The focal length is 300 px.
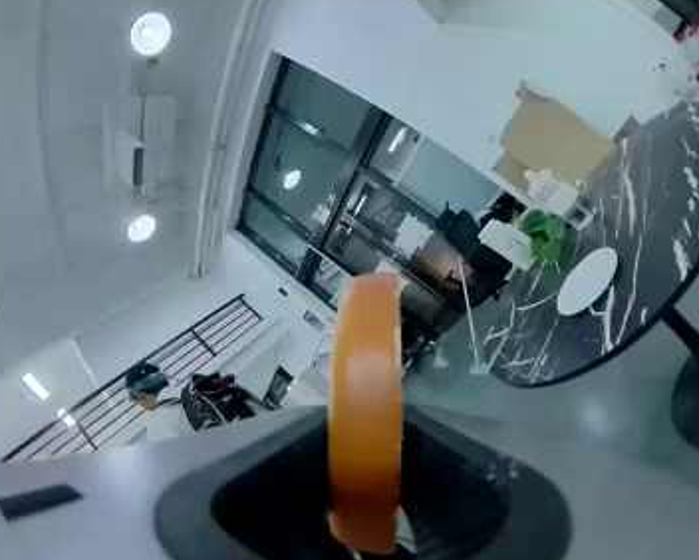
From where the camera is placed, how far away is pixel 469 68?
2.648 metres

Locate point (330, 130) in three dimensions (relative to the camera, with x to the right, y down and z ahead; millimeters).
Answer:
(-293, -2213, 4123)

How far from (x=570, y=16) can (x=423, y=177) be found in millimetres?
2567

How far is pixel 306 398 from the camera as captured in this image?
5.603m

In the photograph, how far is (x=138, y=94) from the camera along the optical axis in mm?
3178

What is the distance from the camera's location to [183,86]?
3574 mm

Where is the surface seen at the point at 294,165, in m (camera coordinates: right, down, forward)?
(-0.917, -1.884, 4.729)

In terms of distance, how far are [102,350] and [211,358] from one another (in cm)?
187.7

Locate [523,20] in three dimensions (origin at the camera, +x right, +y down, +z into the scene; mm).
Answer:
(1740, -2604, 2131)

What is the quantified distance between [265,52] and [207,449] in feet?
16.515

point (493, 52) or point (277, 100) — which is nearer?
point (493, 52)

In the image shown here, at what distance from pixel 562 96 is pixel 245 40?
4102 mm

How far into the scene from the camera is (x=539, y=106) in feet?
8.007

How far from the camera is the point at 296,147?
4559 millimetres

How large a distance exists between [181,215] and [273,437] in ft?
19.969

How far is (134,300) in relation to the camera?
16.796ft

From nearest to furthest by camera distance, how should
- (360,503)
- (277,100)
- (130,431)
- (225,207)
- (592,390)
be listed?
(360,503)
(592,390)
(130,431)
(277,100)
(225,207)

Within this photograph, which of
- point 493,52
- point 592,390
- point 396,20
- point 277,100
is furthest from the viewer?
point 277,100

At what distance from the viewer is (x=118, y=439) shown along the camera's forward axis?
3.471 meters

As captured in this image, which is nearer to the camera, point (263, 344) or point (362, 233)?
point (362, 233)

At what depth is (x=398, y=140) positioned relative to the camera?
12.394 ft

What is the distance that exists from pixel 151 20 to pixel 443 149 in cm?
402.0

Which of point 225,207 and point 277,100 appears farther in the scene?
point 225,207
